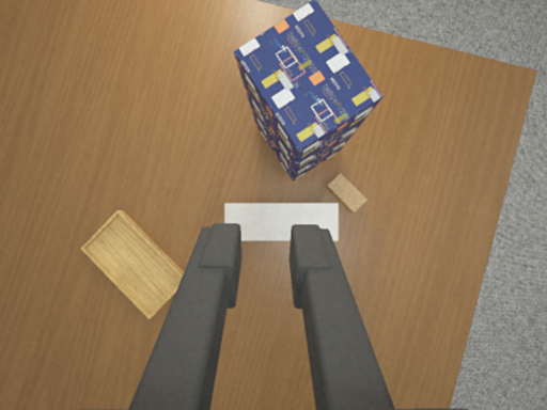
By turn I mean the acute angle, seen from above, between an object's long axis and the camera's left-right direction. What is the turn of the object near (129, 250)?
about 44°
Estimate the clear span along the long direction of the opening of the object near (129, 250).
about 17cm
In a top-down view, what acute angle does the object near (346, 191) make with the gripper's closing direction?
about 45°
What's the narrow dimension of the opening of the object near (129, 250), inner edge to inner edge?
about 9cm
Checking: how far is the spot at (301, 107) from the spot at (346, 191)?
about 23cm
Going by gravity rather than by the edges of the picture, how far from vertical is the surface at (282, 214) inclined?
about 90°
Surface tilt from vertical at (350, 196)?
about 90°
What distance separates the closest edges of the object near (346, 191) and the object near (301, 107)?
about 3cm
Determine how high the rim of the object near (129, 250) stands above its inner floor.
about 1cm
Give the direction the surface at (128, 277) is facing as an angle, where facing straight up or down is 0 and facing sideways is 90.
about 0°
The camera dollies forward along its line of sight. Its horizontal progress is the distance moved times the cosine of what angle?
about 86°
